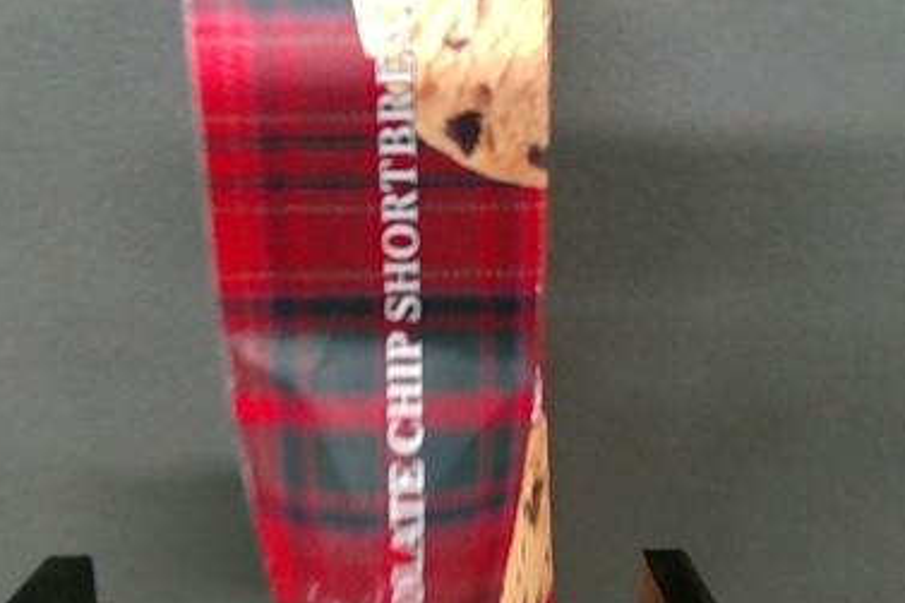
Question: Which way should you move, and how far in each direction, so you point directly at the red cookie box @ 373,272?
[A] right: 5 millimetres, up: 57 millimetres
[B] right: 5 millimetres, down: 57 millimetres
Answer: A

